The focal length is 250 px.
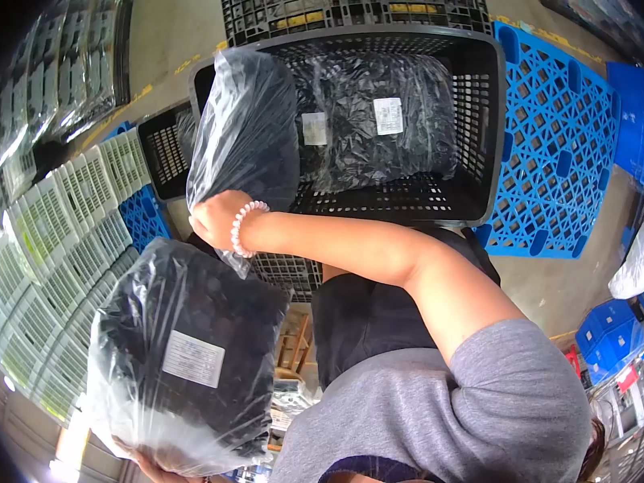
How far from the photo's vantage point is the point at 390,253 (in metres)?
0.265

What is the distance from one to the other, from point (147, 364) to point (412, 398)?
30.8 centimetres

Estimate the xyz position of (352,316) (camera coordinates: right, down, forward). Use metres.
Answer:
(0.059, 0.148, 0.473)

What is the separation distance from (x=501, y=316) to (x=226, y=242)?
0.981ft

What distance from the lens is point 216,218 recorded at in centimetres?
27.3

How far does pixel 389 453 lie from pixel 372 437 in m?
0.023

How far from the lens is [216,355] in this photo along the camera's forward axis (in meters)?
0.294

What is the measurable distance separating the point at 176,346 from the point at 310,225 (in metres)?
0.239

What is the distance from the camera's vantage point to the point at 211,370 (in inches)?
10.97

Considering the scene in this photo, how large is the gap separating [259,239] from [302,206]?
0.895 ft

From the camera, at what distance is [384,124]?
1.510 feet

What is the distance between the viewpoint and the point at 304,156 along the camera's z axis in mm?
583

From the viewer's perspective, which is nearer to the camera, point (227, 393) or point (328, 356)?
point (227, 393)

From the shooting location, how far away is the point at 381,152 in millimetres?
513

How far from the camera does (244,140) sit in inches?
13.07

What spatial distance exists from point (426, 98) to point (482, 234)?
0.953 m

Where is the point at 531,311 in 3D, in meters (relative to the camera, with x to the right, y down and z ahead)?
(1.791, 0.586, 1.508)

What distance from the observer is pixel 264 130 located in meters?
0.367

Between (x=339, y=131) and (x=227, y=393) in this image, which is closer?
(x=227, y=393)

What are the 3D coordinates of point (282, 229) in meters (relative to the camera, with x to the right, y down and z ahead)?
(-0.045, -0.014, 0.281)
